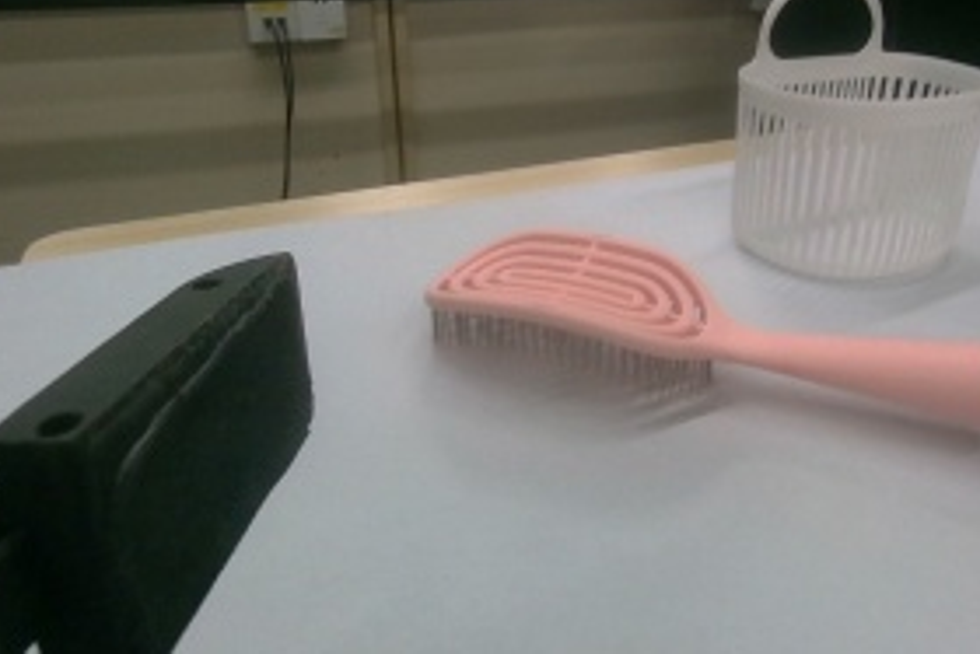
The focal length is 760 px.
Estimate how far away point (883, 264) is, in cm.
37.4
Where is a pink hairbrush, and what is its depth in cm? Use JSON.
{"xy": [579, 295], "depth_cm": 29.5}
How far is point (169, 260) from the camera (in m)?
0.383
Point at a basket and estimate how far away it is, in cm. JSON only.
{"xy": [862, 120], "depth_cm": 33.7}
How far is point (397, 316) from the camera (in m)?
0.341
